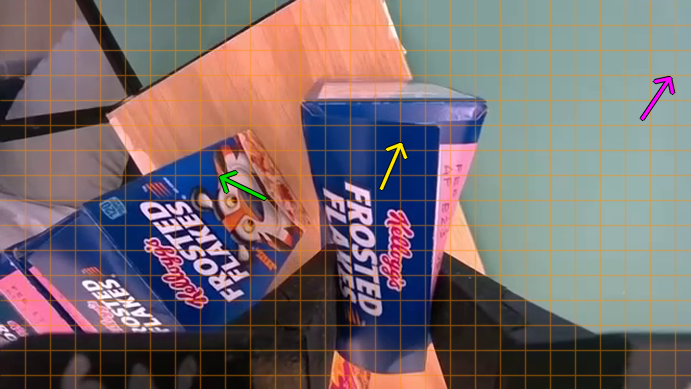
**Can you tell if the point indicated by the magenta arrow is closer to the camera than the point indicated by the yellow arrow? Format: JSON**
{"value": false}

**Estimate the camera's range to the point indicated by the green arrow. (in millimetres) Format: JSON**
{"value_mm": 170}

